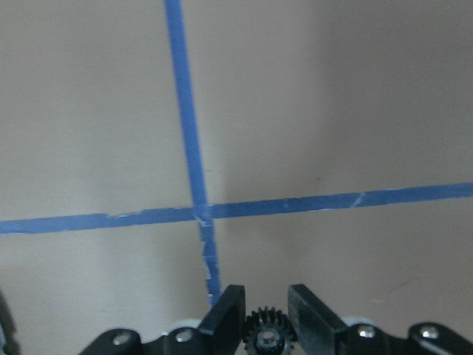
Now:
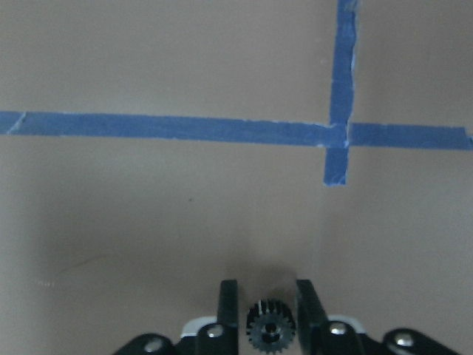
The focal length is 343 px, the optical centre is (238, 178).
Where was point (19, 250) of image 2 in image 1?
[359, 282]
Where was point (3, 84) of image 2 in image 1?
[348, 176]
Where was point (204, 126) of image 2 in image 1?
out of view
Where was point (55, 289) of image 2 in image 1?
[383, 305]
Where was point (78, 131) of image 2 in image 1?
[399, 200]
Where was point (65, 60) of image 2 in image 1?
[390, 156]
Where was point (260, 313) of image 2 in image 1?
moved
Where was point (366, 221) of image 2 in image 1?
out of view
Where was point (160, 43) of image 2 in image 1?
[452, 138]
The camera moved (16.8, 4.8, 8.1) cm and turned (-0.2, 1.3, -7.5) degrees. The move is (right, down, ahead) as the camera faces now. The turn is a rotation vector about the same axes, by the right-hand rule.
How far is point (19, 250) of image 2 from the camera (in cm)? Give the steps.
Same point in image 1: (359, 282)
Lens distortion: small
Without the rotation = (359, 282) rotated by (0.2, -1.3, 7.5) degrees = (336, 294)
Shift in x = 336 − 19 = 317 px
Pixels from centre = 336 − 238 = 98 px
Depth = (focal length × move right − pixels from centre × move ahead) ÷ shift = (343 × 16.8 − 98 × 8.1) ÷ 317 = (5762.4 − 793.8) ÷ 317 = 4968.6 ÷ 317 = 15.7 cm
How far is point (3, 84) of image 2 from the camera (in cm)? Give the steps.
Same point in image 1: (348, 176)
Lens distortion: small
Without the rotation = (348, 176) rotated by (0.2, -1.3, 7.5) degrees = (339, 189)
Shift in x = 339 − 3 = 336 px
Pixels from centre = 339 − 238 = 101 px
Depth = (focal length × move right − pixels from centre × move ahead) ÷ shift = (343 × 16.8 − 101 × 8.1) ÷ 336 = (5762.4 − 818.1) ÷ 336 = 4944.3 ÷ 336 = 14.7 cm
